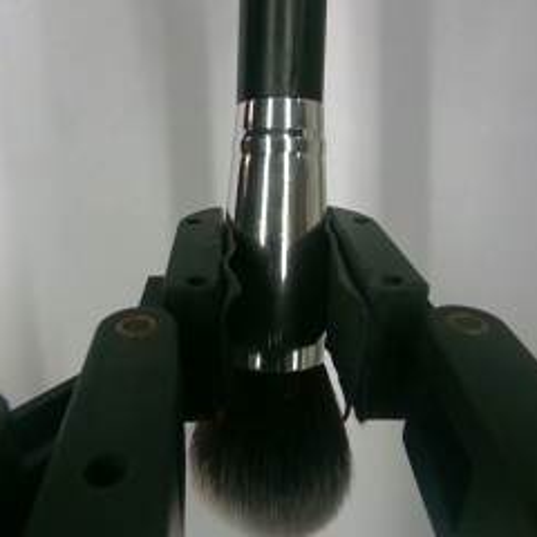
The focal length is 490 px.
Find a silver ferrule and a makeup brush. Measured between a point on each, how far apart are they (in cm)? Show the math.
Silver ferrule: pixel (283, 274), depth ≈ 9.3 cm
Makeup brush: pixel (269, 453), depth ≈ 9.0 cm
Difference across the image ≈ 3.3 cm
Depth difference = 9.3 − 9.0 = 0.3 cm
Distance = √(difference across the image² + depth difference²) = √(3.3² + 0.3²) = 3.3 cm
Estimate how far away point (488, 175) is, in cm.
19.0
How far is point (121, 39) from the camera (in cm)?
19.2
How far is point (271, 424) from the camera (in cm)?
9.2
